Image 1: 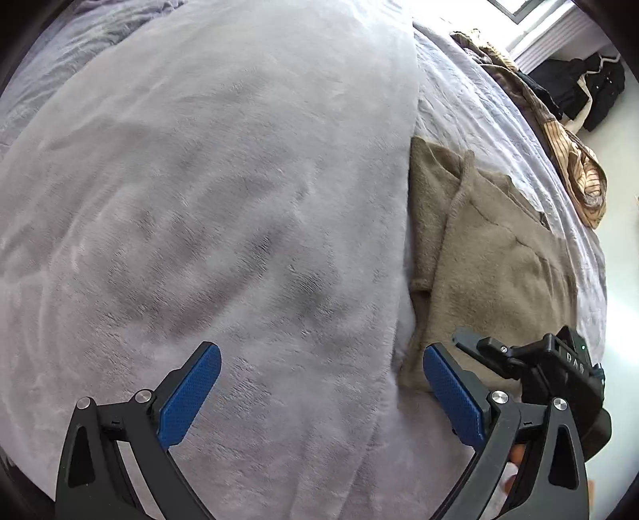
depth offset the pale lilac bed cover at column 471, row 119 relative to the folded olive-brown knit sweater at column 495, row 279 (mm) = 83
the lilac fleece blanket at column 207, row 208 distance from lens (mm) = 148
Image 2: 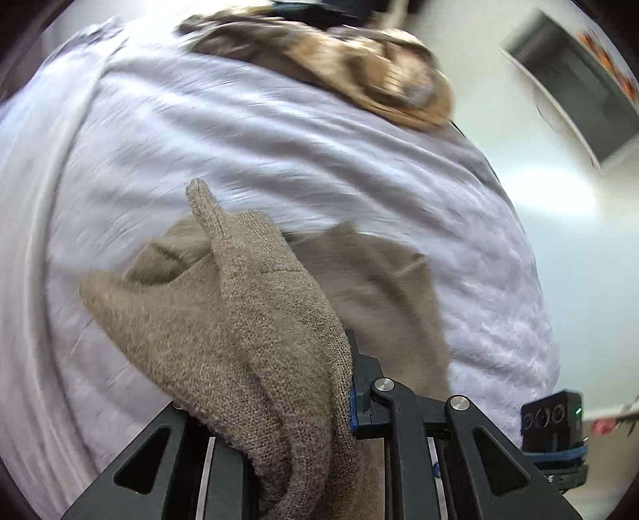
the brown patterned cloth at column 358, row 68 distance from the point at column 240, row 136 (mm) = 283
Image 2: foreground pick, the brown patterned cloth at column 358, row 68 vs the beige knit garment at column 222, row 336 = beige knit garment
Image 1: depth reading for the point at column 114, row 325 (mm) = 115
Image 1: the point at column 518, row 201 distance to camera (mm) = 276
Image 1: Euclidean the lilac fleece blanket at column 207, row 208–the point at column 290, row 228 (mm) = 59
